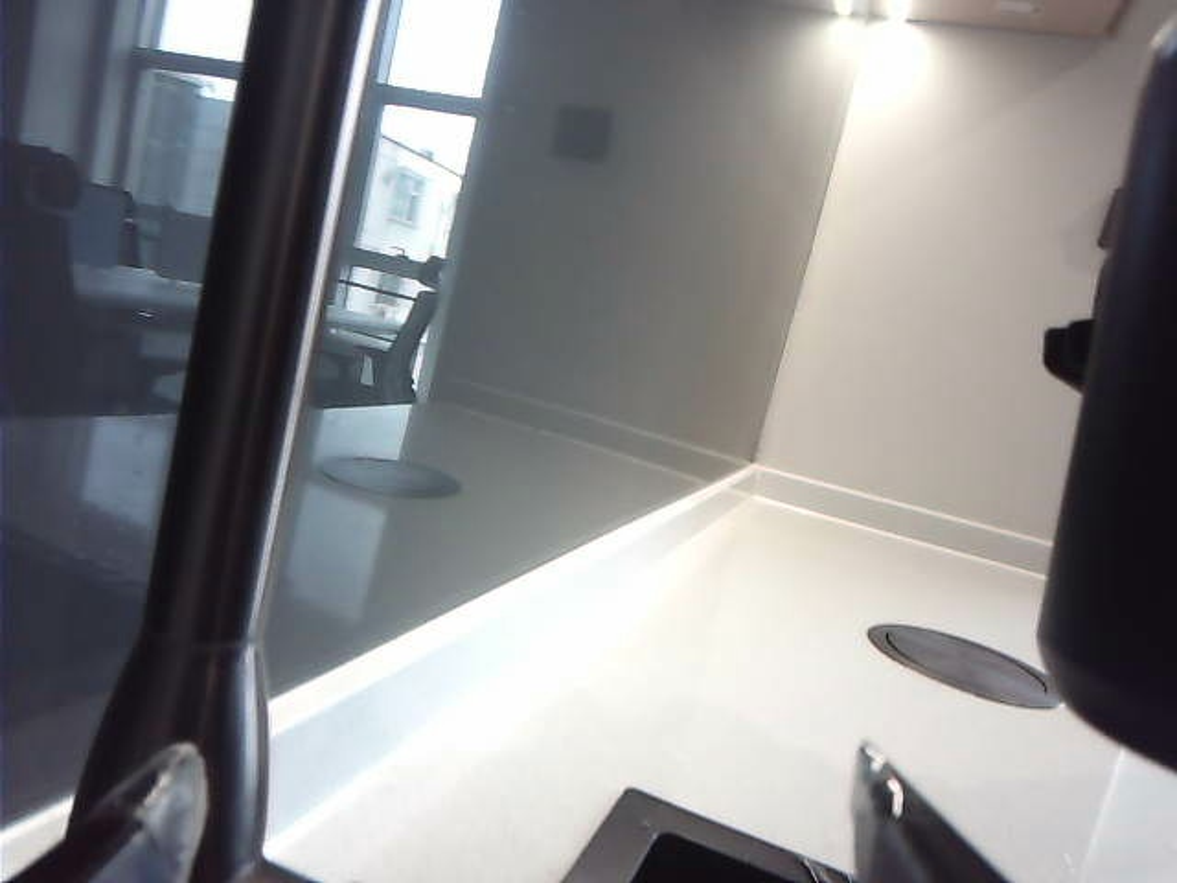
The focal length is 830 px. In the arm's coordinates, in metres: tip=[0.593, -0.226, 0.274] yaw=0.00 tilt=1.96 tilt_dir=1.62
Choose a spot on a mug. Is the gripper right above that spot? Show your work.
Mug: pixel (1126, 479)
Going straight down, the gripper lands: below the picture
Offset right in the picture ≈ 0.082 m
Offset up in the picture ≈ 0.033 m
Picture right, in the arm's axes = (cos(yaw), sin(yaw)) = (cos(0.00), sin(0.00)) = (1.000, 0.000)
Picture up, in the arm's axes = (-sin(yaw), cos(yaw)) = (0.000, 1.000)
Move = offset right × picture right + offset up × picture up = 0.082 × (1.000, 0.000) + 0.033 × (0.000, 1.000) = (0.082, 0.033) m
Goal = tip + move = (0.593, -0.226) + (0.082, 0.033) = (0.675, -0.193) m
Distance to move = √(0.082² + 0.033²) = 0.088 m
Lined up (within 0.02 m)? 0.088 ≥ 0.02, so no
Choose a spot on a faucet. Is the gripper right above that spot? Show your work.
Faucet: pixel (260, 368)
Going straight down, the gripper lands: below the picture
Offset right in the picture ≈ -0.066 m
Offset up in the picture ≈ 0.081 m
Picture right, in the arm's axes = (cos(yaw), sin(yaw)) = (cos(0.00), sin(0.00)) = (1.000, 0.000)
Picture up, in the arm's axes = (-sin(yaw), cos(yaw)) = (0.000, 1.000)
Move = offset right × picture right + offset up × picture up = -0.066 × (1.000, 0.000) + 0.081 × (0.000, 1.000) = (-0.066, 0.081) m
Goal = tip + move = (0.593, -0.226) + (-0.066, 0.081) = (0.527, -0.145) m
Distance to move = √((-0.066)² + 0.081²) = 0.104 m
Lined up (within 0.02 m)? 0.104 ≥ 0.02, so no
